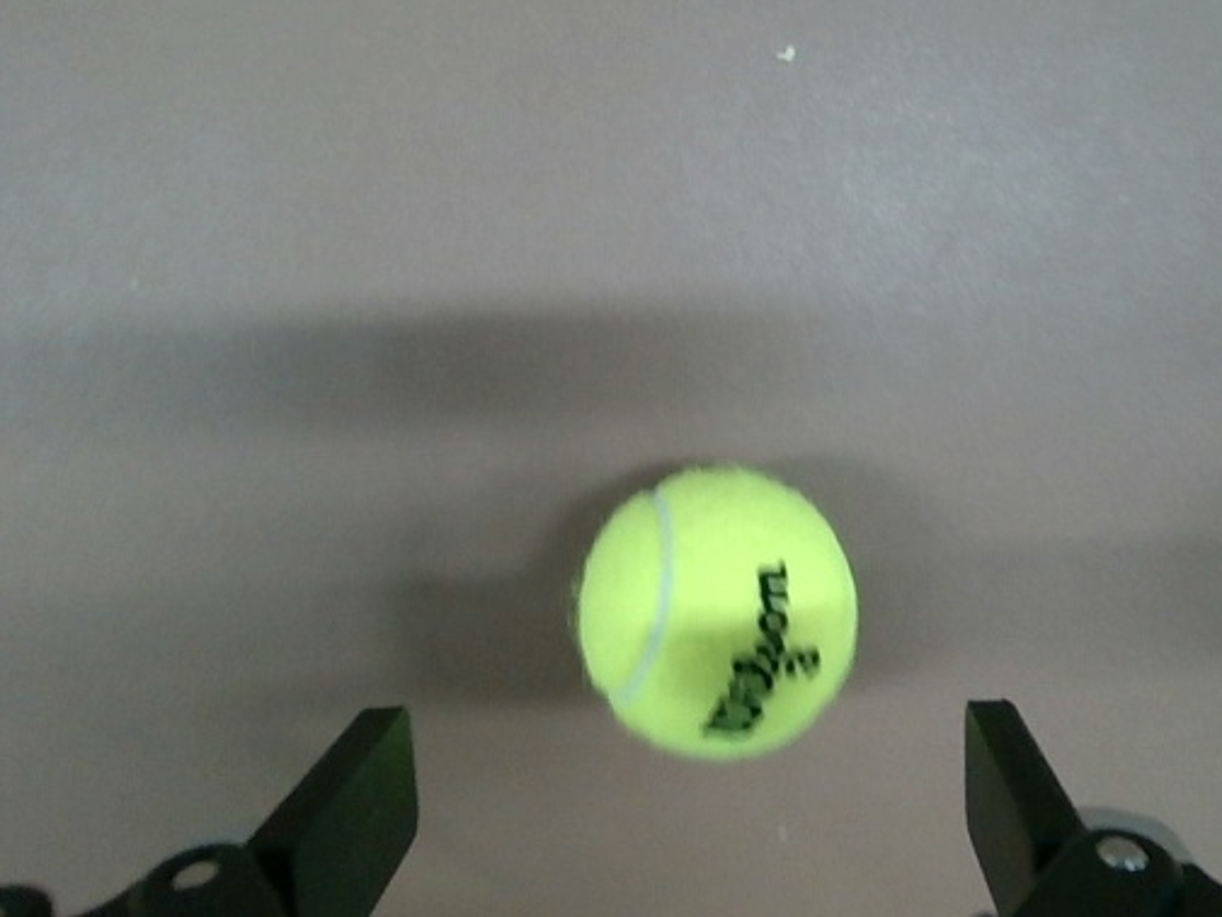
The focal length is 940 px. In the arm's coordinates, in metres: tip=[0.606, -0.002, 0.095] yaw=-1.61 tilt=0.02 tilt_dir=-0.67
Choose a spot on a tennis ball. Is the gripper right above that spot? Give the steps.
Tennis ball: at (716, 622)
Spot straight below the gripper: (697, 655)
Error right in the image ≈ 0.005 m
Error up in the image ≈ 0.007 m
Image right, in the arm's axes = (cos(yaw), sin(yaw)) = (cos(-1.61), sin(-1.61)) = (-0.039, -0.999)
Image up, in the arm's axes = (-sin(yaw), cos(yaw)) = (0.999, -0.039)
Move = error right · image right + error up · image up = 0.005 · (-0.039, -0.999) + 0.007 · (0.999, -0.039) = (0.007, -0.005) m
New position = tip + move = (0.606, -0.002) + (0.007, -0.005) = (0.613, -0.007) m
Length of the move = √(0.007² + (-0.005)²) = 0.009 m
Lined up (within 0.02 m)? 0.009 < 0.02, so yes
